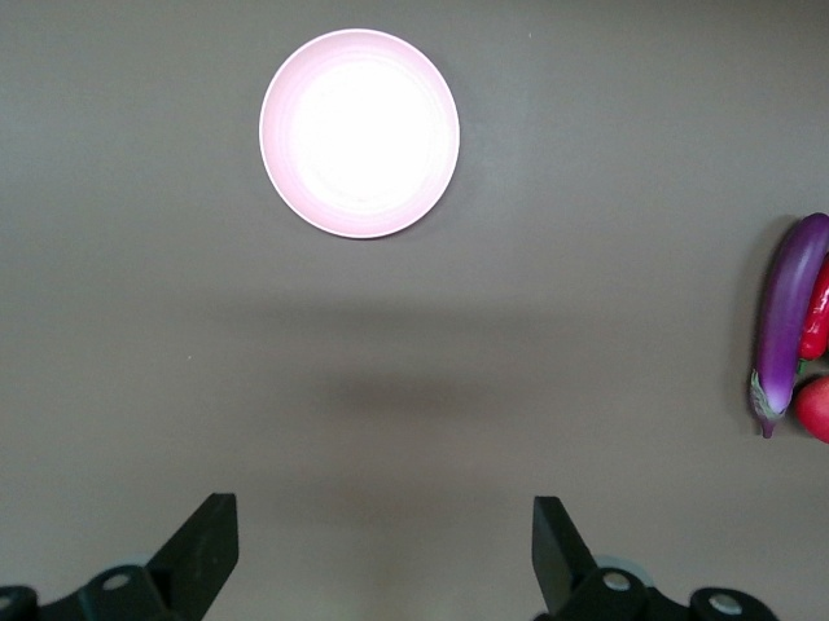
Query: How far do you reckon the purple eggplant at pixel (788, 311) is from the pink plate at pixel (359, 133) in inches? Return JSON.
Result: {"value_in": 19.0}
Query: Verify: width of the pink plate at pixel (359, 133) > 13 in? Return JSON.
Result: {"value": false}
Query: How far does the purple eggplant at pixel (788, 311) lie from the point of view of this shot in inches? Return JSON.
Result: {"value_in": 20.6}
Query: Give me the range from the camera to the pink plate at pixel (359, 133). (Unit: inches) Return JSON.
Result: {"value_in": 19.9}
